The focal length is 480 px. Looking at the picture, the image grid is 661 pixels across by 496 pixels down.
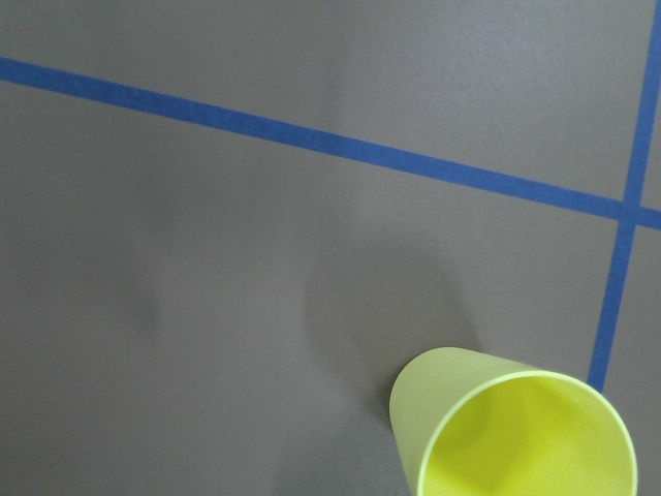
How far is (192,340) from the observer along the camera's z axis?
0.743 feet

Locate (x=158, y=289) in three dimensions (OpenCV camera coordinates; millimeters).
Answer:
(-80, 18, 224)

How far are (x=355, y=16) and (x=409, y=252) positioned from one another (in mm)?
118

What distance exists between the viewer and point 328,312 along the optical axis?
23.4cm

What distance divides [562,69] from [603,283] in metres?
0.113

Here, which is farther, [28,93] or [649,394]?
[649,394]

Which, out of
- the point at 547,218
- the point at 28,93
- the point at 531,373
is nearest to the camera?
the point at 531,373

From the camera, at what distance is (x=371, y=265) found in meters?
0.236

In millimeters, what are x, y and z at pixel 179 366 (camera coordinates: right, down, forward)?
(-71, 54, 226)

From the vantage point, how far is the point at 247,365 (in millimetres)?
230

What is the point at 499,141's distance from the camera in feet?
0.794

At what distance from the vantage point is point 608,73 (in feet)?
0.814

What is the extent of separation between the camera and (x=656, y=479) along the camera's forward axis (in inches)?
10.04

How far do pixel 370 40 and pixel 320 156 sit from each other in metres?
0.062

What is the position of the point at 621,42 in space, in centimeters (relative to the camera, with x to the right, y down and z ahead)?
(15.1, -10.8, 24.8)

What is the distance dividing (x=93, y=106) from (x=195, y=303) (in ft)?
0.332

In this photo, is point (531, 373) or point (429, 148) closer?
point (531, 373)

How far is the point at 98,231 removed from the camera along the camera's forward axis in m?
0.221

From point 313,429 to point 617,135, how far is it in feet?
0.709

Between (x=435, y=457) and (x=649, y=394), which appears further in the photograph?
(x=649, y=394)

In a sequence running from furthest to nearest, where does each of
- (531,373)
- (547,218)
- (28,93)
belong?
(547,218) → (28,93) → (531,373)

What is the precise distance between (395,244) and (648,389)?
157mm

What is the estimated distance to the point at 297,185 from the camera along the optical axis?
231 millimetres
